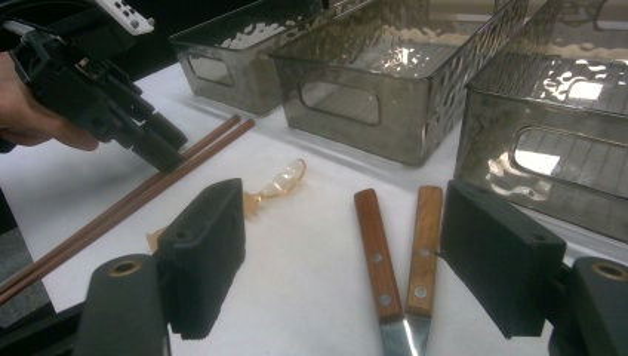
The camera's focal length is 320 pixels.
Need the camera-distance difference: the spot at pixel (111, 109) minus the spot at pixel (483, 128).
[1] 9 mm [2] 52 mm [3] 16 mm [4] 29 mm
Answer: 2
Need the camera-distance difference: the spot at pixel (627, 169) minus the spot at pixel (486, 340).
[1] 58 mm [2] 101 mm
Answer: 1
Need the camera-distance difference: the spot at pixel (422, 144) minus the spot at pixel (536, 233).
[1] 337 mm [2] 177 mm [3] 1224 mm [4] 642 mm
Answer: 2
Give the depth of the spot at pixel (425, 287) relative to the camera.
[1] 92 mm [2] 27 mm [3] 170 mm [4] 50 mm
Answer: 3
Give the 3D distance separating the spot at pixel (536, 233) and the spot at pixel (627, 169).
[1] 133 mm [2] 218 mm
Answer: 2
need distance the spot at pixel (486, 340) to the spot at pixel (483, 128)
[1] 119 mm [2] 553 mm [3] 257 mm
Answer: 1
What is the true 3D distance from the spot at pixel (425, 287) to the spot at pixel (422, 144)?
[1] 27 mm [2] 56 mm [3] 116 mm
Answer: 3
